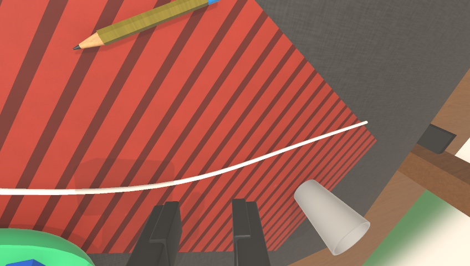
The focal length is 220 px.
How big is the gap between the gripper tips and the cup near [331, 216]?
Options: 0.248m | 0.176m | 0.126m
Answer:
0.248m
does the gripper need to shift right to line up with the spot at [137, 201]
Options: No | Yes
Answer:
No
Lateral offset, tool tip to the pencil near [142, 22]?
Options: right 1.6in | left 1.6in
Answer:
left 1.6in
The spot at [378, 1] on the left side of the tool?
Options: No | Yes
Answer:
No
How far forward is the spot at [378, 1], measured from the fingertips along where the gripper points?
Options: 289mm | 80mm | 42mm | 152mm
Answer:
152mm
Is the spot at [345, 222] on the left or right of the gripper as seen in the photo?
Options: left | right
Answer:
right
